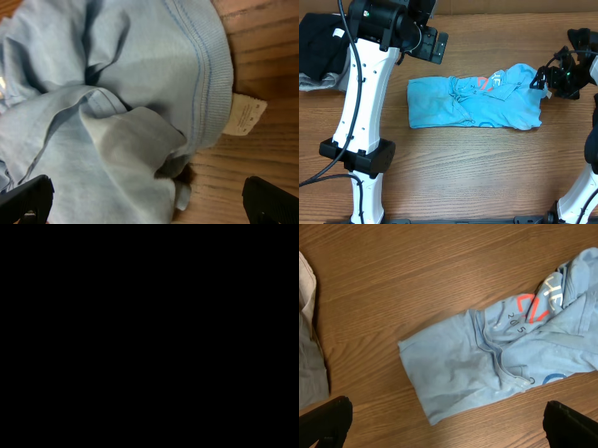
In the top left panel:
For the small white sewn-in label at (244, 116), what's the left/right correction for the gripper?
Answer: To line the gripper up with the small white sewn-in label at (244, 116), it needs to move 6 cm to the right.
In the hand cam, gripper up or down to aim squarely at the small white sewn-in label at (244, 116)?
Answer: For pointing at the small white sewn-in label at (244, 116), the required shift in the wrist image is up.
